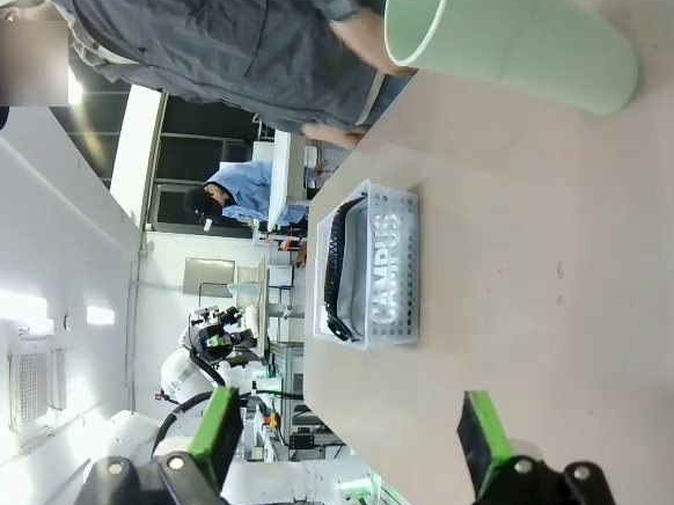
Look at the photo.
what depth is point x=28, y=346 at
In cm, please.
237.2 centimetres

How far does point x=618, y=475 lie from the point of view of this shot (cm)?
20.2 centimetres

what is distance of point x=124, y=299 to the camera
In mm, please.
4743 millimetres

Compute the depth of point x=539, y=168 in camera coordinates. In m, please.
0.319 metres

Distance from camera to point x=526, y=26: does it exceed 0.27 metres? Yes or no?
No

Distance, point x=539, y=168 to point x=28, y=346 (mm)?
3216 millimetres

